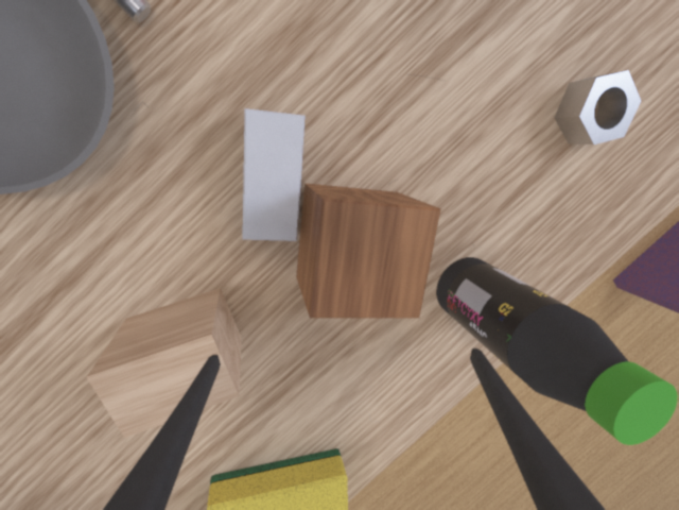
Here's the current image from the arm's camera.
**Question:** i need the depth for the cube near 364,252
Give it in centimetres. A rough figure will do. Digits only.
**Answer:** 17

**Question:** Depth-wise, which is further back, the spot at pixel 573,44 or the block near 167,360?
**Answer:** spot at pixel 573,44

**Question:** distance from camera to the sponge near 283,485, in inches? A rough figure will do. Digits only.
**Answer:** 10

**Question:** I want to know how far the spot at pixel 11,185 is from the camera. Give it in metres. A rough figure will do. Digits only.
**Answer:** 0.16

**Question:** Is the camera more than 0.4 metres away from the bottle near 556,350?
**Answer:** no

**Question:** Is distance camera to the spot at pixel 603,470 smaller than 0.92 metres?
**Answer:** no

